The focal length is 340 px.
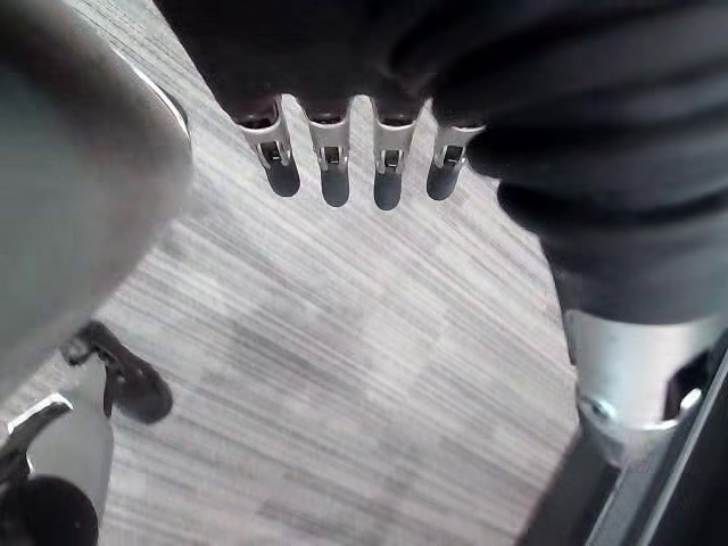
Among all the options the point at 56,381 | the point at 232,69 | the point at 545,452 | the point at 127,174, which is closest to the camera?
the point at 232,69

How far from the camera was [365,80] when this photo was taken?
0.254 ft

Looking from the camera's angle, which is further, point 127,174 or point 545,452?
point 545,452

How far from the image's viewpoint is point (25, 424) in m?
0.24

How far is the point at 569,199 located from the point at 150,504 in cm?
72.5

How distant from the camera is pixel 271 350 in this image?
57.6cm

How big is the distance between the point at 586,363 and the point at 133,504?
705 millimetres

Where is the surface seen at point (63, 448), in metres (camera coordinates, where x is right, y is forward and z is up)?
(-0.221, 0.242, -0.118)

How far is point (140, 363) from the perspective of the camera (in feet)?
1.67

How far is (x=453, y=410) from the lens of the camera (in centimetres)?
72.6

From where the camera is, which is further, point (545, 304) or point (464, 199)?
point (545, 304)

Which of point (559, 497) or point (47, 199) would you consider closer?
point (47, 199)

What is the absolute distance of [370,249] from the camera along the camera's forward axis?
2.010 ft

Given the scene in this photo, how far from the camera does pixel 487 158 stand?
73 mm

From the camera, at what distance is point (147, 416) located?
52.3cm

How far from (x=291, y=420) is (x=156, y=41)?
61.2 centimetres

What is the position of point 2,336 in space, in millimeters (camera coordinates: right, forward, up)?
(-151, 138, -22)

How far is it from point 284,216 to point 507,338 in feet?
1.71

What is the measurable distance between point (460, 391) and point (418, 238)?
1.109ft

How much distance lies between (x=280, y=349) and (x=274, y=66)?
0.55 metres

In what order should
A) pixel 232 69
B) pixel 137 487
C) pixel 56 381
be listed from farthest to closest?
pixel 137 487 > pixel 56 381 > pixel 232 69

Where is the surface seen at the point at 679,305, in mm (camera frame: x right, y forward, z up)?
(65, 74, -5)

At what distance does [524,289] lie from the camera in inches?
28.93
